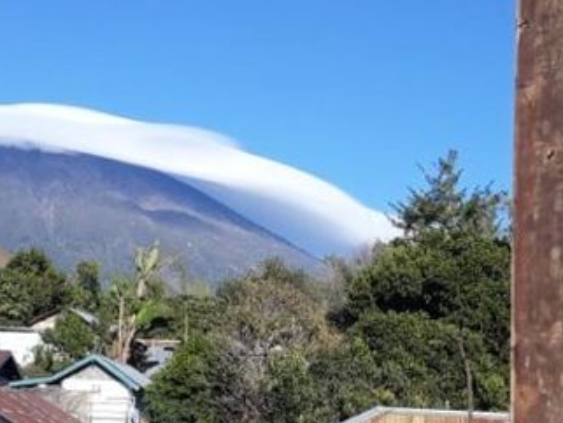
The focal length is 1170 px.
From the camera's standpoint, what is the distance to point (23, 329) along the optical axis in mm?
53945

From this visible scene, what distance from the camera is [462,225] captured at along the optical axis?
44706mm

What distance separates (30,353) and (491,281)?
1001 inches

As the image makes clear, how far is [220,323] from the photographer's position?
3614 cm

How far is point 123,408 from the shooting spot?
125 ft

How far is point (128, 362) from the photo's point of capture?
47153 millimetres

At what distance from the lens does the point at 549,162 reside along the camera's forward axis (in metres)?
2.48

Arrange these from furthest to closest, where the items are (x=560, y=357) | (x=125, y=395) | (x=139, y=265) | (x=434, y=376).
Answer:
(x=139, y=265)
(x=125, y=395)
(x=434, y=376)
(x=560, y=357)

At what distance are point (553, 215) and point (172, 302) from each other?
4800 cm

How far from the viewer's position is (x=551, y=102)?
2501 mm

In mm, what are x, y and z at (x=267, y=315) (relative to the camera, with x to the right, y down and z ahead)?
(-422, 3124, 35260)

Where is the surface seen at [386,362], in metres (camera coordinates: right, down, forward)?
(2.84, 4.07, 31.46)

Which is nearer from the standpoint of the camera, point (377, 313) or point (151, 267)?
point (377, 313)

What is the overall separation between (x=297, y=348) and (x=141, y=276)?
17.6 metres

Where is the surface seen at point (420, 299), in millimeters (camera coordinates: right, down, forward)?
(4016, 2544, 33854)

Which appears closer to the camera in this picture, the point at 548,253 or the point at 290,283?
the point at 548,253

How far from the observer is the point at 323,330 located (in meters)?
34.8

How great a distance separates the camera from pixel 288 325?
3433 cm

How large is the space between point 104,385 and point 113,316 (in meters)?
9.17

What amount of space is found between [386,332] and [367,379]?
2395 mm

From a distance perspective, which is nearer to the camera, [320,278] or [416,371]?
[416,371]

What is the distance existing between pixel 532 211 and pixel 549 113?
21cm

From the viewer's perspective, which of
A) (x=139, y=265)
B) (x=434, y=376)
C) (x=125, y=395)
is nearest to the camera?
(x=434, y=376)
